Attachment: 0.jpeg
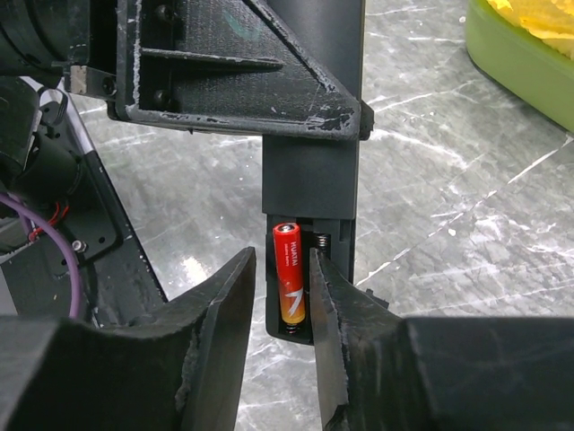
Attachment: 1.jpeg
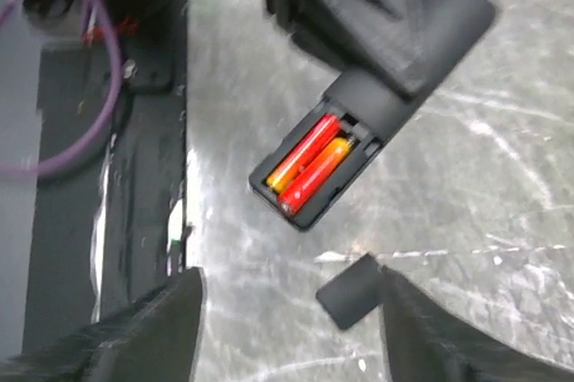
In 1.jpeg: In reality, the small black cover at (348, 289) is 4cm wide.
